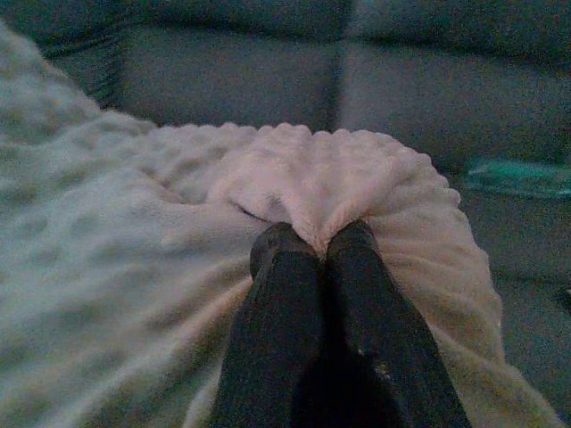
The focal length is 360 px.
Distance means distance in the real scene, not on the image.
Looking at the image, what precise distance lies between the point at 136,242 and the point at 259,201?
0.128ft

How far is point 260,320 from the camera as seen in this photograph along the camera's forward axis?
61mm

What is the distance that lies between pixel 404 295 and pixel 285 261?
2.4 cm

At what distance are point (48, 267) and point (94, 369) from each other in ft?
0.135

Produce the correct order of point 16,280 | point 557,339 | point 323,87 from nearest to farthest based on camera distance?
1. point 16,280
2. point 557,339
3. point 323,87

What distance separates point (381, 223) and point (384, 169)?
0.027m

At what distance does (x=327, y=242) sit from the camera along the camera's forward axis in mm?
89

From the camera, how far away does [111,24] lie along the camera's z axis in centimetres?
80.6

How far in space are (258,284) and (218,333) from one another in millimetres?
23

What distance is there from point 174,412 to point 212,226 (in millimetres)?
52

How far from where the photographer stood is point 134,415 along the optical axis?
0.071 meters

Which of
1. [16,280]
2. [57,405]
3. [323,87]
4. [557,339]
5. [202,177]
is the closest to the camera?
[57,405]

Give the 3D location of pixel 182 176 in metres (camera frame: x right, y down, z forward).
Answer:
(-0.044, -0.014, 0.155)

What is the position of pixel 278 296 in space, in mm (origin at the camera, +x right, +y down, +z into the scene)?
(-1, 15, 64)

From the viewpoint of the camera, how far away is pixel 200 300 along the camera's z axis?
0.318ft

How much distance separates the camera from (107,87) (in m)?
0.846

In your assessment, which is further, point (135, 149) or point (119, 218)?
point (135, 149)

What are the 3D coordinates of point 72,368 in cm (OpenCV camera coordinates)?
(-4.8, 3.6, 8.1)

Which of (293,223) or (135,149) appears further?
(135,149)

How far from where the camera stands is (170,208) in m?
0.116

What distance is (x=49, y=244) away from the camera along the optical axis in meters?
0.113

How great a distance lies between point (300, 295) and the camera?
6.5 centimetres

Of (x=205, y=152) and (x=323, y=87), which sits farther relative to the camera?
(x=323, y=87)
